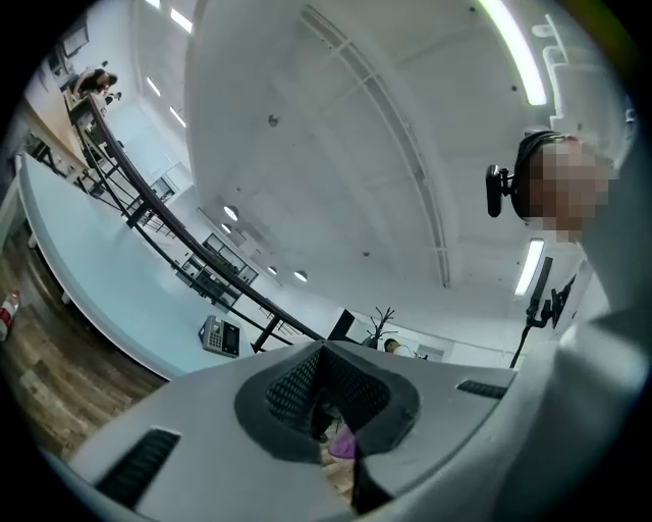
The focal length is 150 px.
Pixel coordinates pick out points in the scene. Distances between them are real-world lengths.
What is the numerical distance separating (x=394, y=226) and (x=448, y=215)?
1121mm

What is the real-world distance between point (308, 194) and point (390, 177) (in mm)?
1887

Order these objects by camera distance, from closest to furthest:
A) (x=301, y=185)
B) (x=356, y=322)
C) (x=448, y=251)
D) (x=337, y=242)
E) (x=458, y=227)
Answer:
(x=458, y=227) < (x=448, y=251) < (x=301, y=185) < (x=337, y=242) < (x=356, y=322)

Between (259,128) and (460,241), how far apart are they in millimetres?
4630

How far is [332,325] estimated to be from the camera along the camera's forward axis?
17.472 ft

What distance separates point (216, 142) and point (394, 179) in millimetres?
3698

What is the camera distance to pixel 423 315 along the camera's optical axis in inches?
129.39

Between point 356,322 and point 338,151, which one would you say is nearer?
point 338,151

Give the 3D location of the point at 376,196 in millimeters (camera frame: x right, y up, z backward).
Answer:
(979, 1246, -2771)

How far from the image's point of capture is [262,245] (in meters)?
6.516

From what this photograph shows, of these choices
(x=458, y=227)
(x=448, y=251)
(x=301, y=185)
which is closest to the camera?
(x=458, y=227)

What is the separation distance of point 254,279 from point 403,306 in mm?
6495

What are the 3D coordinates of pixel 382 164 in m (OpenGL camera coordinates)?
(0.952, 1.612, -2.256)

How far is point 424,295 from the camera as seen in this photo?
11.665 ft

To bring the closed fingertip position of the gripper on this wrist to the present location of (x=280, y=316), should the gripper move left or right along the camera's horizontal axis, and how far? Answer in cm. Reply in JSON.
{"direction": "left", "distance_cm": 42.5}

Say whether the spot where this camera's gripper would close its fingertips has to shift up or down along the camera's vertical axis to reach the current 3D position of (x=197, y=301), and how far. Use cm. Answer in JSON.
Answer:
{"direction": "down", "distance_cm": 19.2}

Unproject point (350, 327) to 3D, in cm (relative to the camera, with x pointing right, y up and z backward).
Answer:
(101.9, -271.0, -588.8)

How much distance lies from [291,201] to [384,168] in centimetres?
243.5

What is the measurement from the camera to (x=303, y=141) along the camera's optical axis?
2.511 metres

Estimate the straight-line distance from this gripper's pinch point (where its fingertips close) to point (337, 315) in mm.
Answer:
5775

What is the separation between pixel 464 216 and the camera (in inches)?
77.95

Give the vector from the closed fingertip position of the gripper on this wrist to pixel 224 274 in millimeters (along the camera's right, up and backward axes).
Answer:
(-769, -53, -930)

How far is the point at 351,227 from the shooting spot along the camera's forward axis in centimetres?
364.5

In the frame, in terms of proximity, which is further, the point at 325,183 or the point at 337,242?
the point at 337,242

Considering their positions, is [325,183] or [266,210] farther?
[266,210]

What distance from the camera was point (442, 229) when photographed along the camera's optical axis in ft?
7.636

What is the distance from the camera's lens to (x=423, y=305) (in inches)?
134.33
